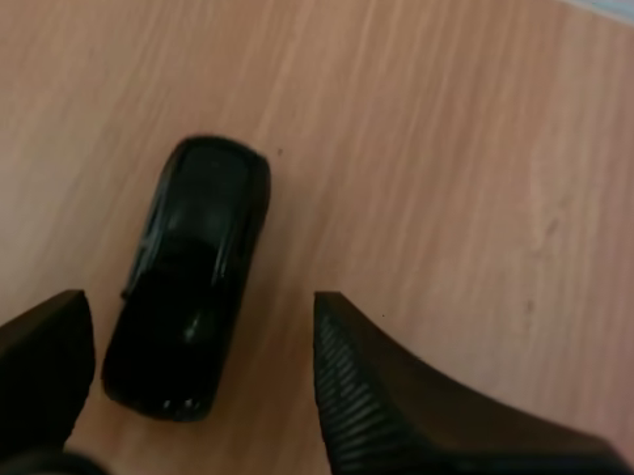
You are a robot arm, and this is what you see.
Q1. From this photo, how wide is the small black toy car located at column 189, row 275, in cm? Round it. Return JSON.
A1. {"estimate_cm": 3}

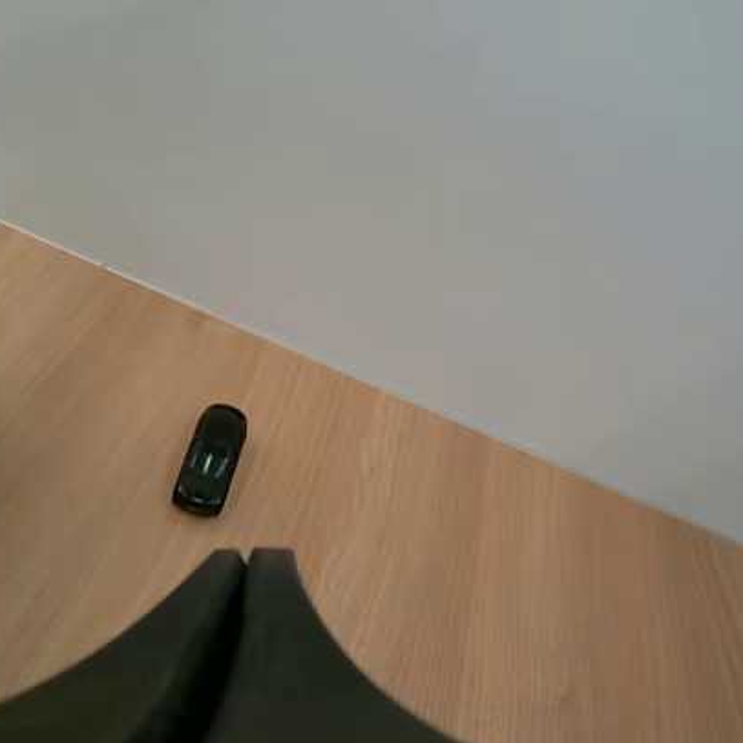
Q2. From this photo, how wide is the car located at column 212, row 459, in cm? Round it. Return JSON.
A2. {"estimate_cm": 3}

